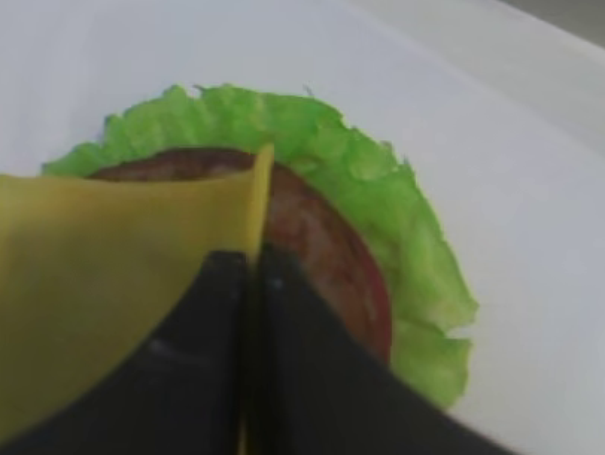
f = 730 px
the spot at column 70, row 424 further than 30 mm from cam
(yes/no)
Yes
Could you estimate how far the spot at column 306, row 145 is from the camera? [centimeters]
17.4 cm
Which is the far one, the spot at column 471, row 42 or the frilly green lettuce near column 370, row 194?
The spot at column 471, row 42
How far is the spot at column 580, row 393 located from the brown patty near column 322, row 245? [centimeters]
7.6 cm
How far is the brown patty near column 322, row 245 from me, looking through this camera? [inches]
6.0 in
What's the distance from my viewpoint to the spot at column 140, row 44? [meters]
0.210 m
